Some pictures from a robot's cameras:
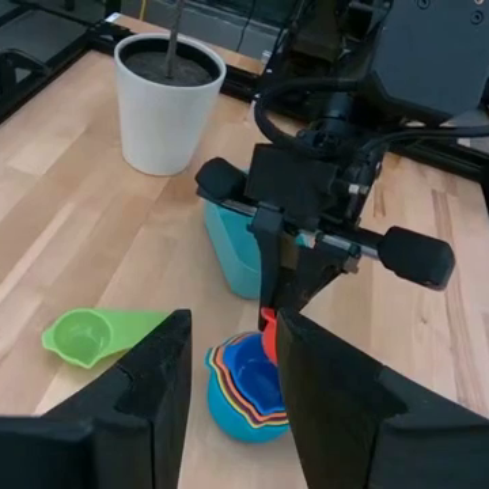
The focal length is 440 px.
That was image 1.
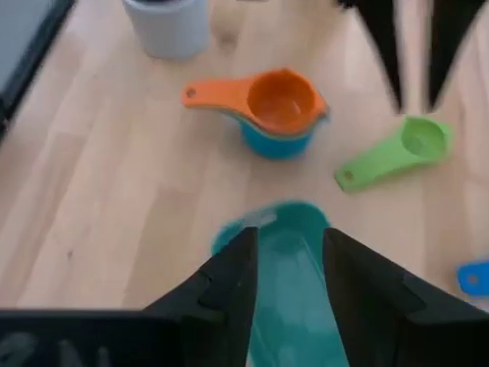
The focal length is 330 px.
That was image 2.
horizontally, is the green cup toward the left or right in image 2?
right
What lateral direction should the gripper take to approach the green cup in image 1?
left
